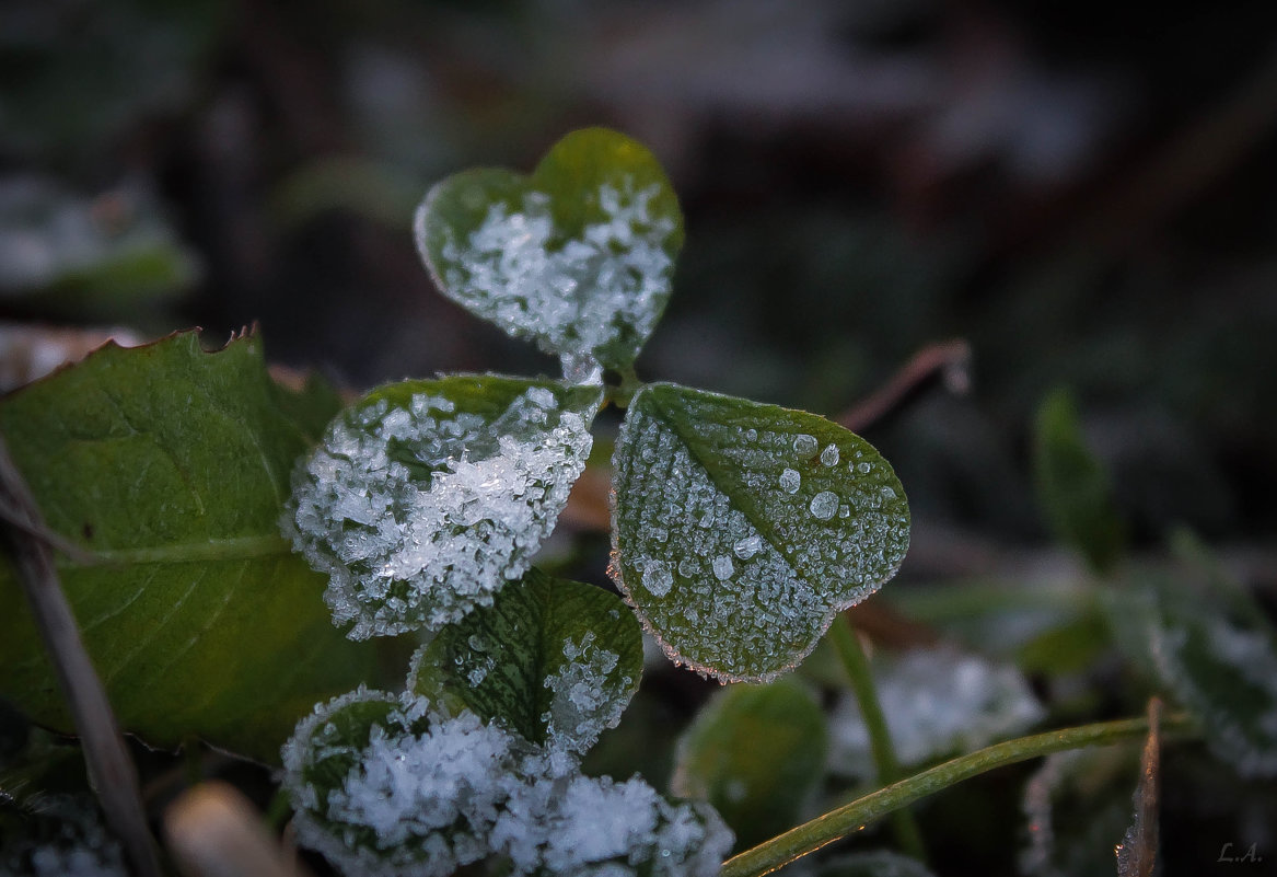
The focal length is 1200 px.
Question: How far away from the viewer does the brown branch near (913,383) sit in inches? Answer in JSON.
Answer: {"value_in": 2}

